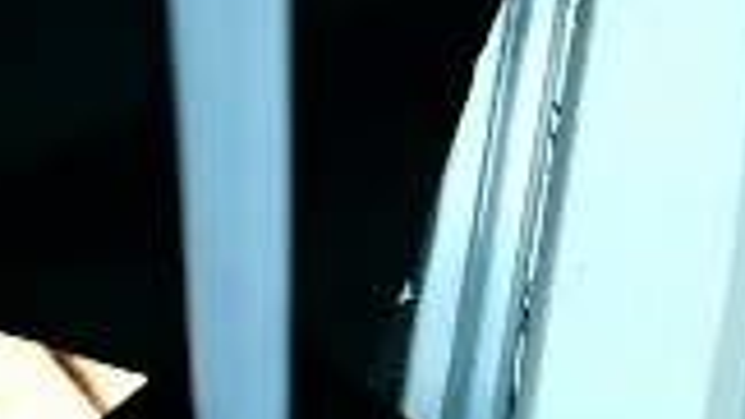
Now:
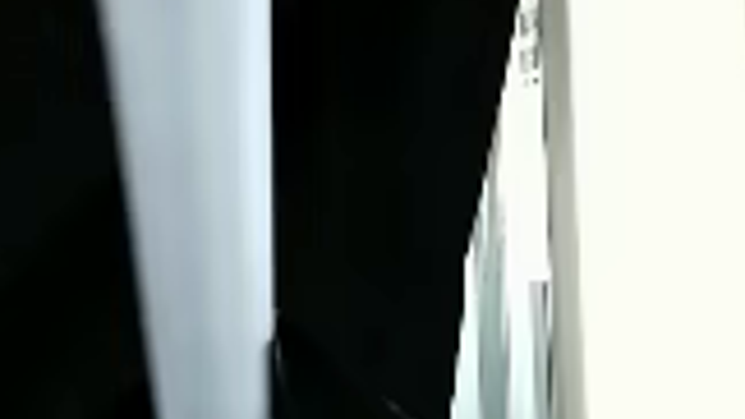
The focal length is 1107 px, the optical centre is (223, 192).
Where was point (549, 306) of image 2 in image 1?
[545, 113]
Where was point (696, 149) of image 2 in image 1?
[702, 5]
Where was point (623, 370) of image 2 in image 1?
[600, 177]
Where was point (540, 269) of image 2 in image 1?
[542, 82]
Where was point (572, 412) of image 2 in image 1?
[549, 203]
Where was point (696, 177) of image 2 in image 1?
[698, 28]
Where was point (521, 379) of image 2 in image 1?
[510, 169]
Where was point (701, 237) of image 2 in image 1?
[692, 79]
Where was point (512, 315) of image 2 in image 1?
[511, 115]
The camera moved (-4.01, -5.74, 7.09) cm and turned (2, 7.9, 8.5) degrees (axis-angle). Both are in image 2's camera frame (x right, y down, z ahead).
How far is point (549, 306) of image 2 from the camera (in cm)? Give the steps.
Same point in image 1: (545, 113)
Lens distortion: small
With the camera's turn undone = (545, 113) rotated by (-2, -7.9, -8.5) degrees = (373, 119)
Parallax in y = 119 - 306 = -187 px
Pixels from centre = 119 - 192 = -73 px
Depth = (focal length * move down - pixels from centre * move ahead) / parallax = (1107 * (-5.74) - (-73) * 7.09) / (-187) = (-6354.18 - (-517.57)) / (-187) = -5836.61 / (-187) = 31.2 cm
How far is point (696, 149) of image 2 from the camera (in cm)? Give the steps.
Same point in image 1: (702, 5)
Lens distortion: small
With the camera's turn undone = (702, 5) rotated by (-2, -7.9, -8.5) degrees = (500, -2)
Parallax in x = 500 - 696 = -196 px
Pixels from centre = 500 - 223 = 277 px
Depth = (focal length * move right - pixels from centre * move ahead) / parallax = (1107 * (-4.01) - 277 * 7.09) / (-196) = (-4439.07 - 1963.93) / (-196) = -6403 / (-196) = 32.7 cm
